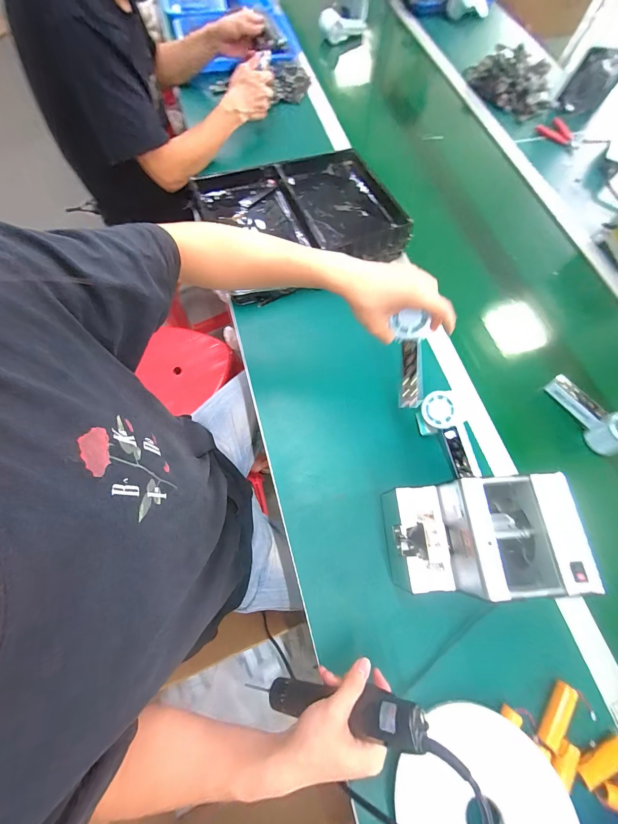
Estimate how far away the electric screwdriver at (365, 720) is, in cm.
35.6
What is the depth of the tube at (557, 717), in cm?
37.9
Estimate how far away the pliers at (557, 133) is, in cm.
86.3
